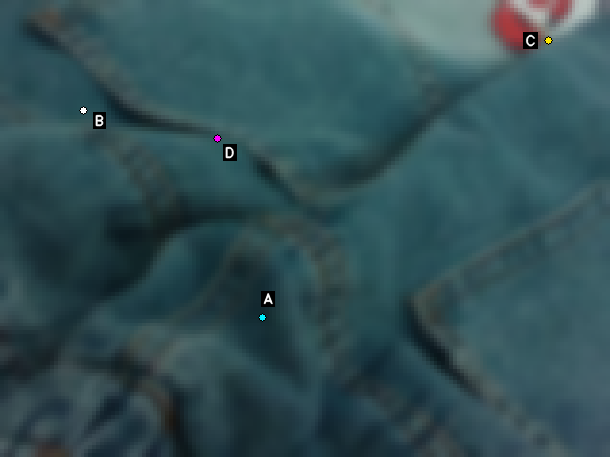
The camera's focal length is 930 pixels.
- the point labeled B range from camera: 28.1cm
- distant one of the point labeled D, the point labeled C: The point labeled C
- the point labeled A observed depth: 23.9cm
